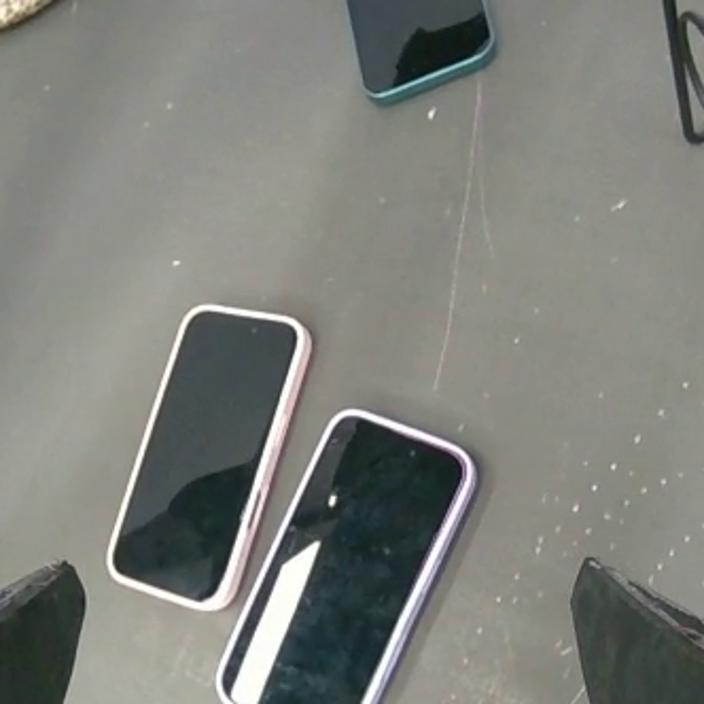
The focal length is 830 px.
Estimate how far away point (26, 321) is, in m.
0.500
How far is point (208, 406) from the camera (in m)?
0.424
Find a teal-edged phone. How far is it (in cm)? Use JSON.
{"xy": [420, 18], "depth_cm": 43.7}
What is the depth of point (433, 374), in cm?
39.5
